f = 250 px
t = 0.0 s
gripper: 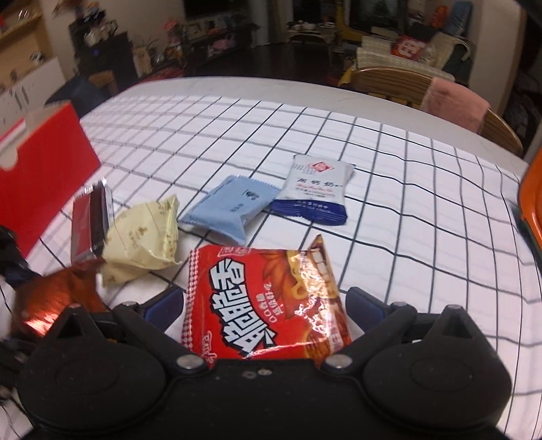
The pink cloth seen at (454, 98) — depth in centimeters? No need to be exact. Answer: Approximately 39 cm
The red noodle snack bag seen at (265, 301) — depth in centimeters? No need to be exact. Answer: Approximately 14 cm
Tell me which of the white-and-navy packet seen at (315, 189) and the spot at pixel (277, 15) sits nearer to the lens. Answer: The white-and-navy packet seen at (315, 189)
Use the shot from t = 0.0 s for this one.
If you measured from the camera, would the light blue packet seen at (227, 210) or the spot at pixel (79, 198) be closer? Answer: The light blue packet seen at (227, 210)
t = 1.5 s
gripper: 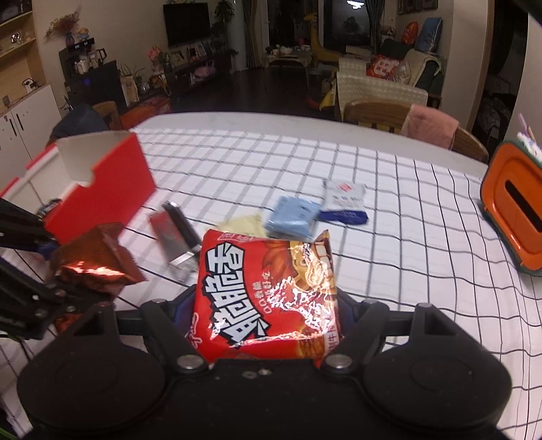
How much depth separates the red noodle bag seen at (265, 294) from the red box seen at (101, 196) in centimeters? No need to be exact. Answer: Approximately 15 cm
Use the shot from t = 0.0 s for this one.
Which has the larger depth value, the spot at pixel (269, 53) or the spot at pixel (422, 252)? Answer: The spot at pixel (269, 53)
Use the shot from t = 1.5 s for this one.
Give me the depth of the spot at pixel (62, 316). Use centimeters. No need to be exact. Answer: Approximately 11 cm
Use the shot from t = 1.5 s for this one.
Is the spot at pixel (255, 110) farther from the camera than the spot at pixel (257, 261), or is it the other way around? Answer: The spot at pixel (255, 110)
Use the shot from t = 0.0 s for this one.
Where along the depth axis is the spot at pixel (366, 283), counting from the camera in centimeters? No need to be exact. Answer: Approximately 17 cm
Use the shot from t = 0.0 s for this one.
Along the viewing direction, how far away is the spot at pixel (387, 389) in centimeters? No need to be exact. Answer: Approximately 4 cm
